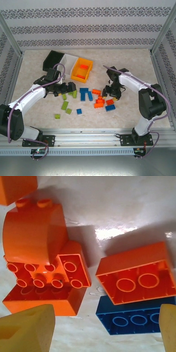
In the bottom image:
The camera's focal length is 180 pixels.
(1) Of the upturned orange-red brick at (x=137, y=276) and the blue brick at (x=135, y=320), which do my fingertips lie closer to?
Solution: The upturned orange-red brick.
